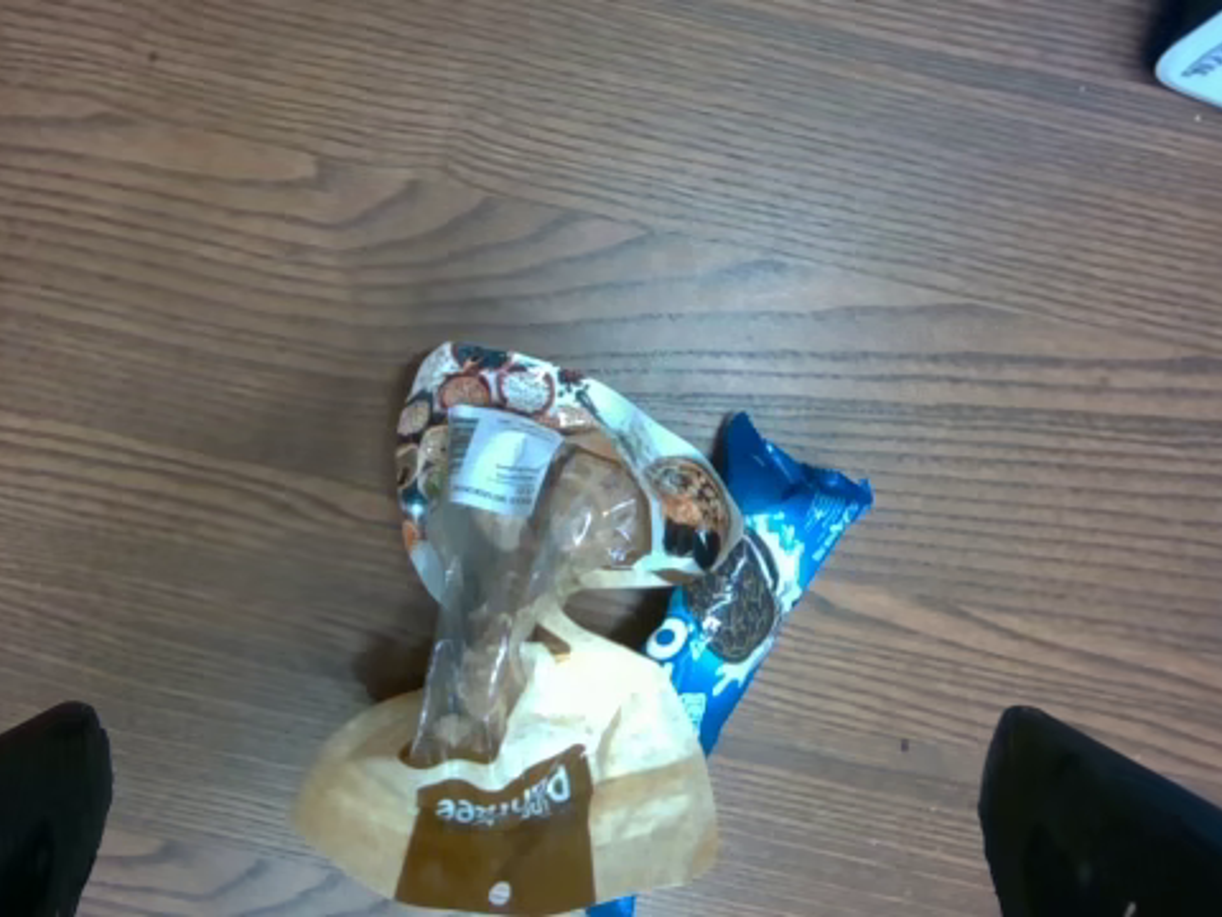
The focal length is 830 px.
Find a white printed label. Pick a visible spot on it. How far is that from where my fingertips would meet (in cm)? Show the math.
Where the fingertips would meet: at (525, 754), depth ≈ 9.5 cm
White printed label: at (505, 447), depth ≈ 29.1 cm
Forward = object depth - fingertip depth = 29.1 - 9.5 = 19.6 cm
Right of the fingertips ≈ -0.9 cm
Down from the fingertips ≈ -3.9 cm
Total distance = sqrt(forward^2 + right^2 + down^2) = sqrt(19.6^2 + (-0.9)^2 + (-3.9)^2) = 20.0 cm
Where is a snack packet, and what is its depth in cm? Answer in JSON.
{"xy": [505, 798], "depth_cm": 29.1}
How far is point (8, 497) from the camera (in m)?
0.329
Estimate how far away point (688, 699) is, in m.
0.302
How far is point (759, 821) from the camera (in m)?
0.345
